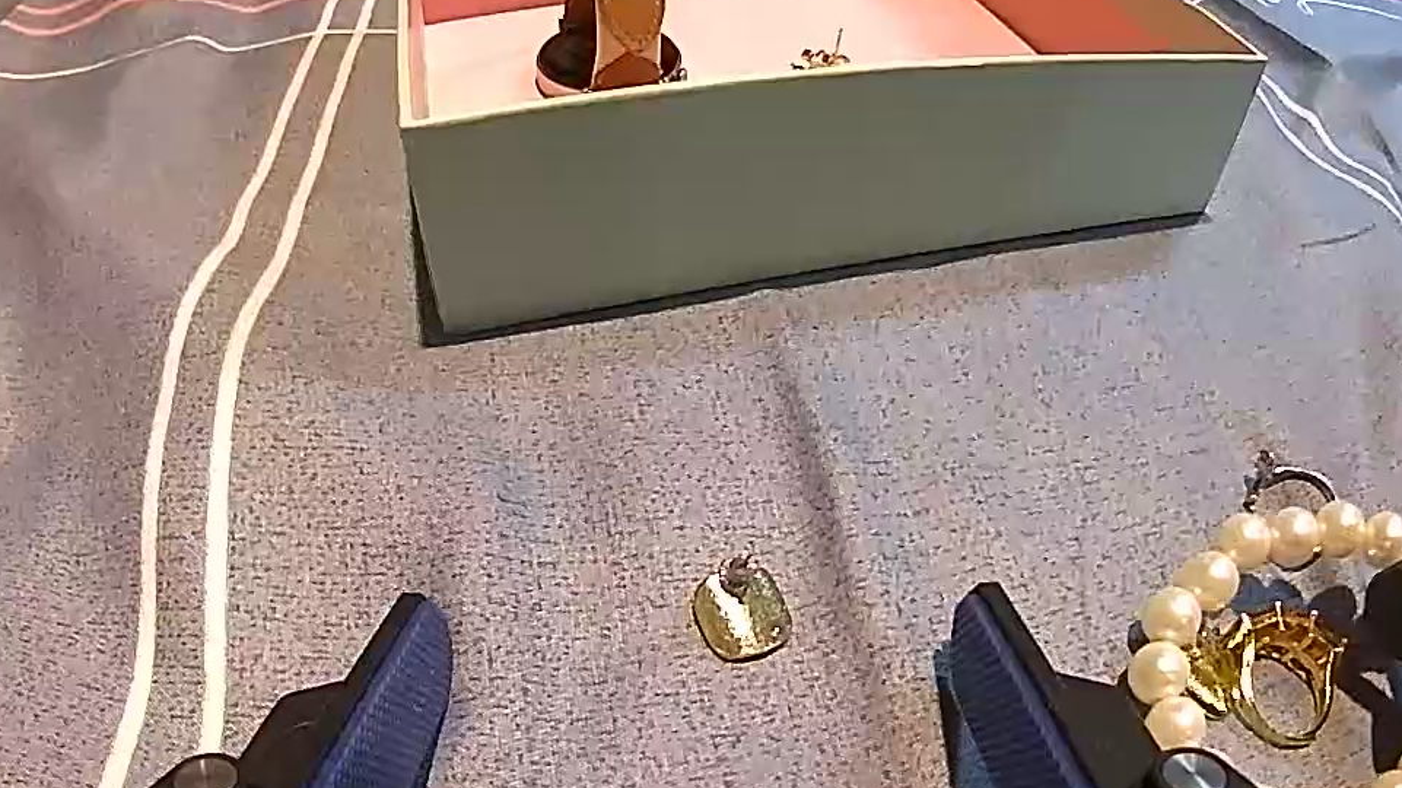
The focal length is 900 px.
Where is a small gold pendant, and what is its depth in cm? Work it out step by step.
Position in the image: (737, 617)
Endpoints: (713, 574), (770, 654)
Apparent span = sqrt((770 - 713)^2 + (654 - 574)^2) = 98 px
Real span: about 1.5 cm
Distance from the camera = focal length * real span / apparent span = 900 * 1.5 / 98 = 13.8 cm
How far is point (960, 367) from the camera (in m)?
0.168
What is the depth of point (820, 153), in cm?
16.6
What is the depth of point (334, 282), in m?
0.177
